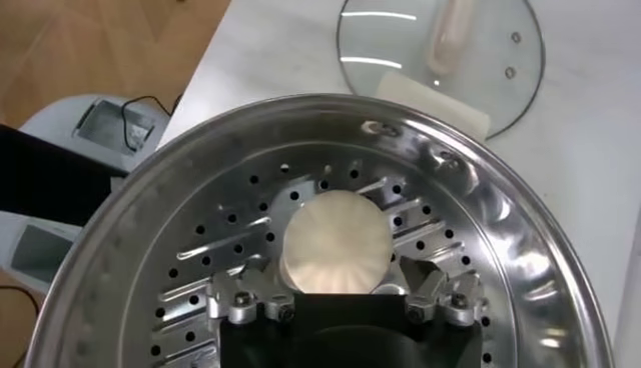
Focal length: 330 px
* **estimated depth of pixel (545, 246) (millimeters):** 189
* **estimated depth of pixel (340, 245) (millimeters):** 213
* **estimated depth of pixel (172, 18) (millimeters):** 1287
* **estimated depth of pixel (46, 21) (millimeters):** 1255
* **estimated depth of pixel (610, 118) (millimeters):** 440
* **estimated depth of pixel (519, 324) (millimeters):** 224
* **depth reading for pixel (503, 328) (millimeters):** 230
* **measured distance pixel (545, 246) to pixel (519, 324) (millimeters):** 70
